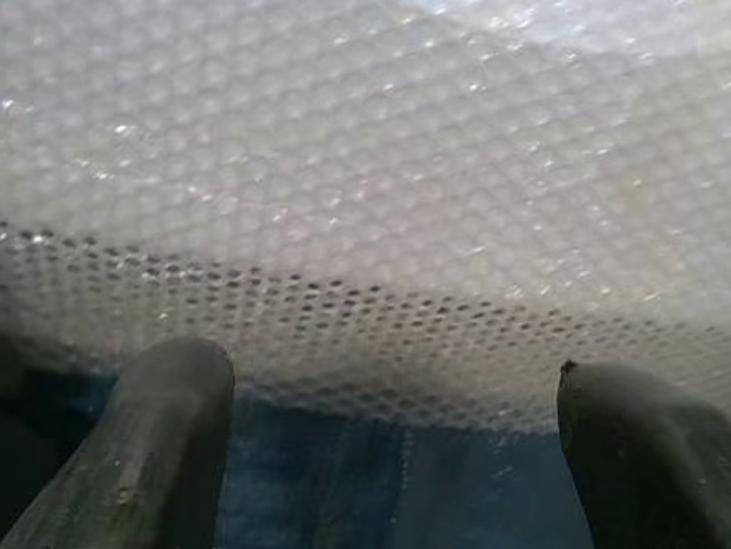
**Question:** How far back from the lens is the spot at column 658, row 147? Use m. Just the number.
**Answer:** 0.230

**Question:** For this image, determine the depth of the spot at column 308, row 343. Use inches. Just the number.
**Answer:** 10.1

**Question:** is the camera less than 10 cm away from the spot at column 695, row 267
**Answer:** No.

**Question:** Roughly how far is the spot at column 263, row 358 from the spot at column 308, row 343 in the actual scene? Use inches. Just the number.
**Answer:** 0.7

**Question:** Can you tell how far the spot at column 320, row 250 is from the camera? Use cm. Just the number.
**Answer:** 23.4

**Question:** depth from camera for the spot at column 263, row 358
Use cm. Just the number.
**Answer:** 25.8

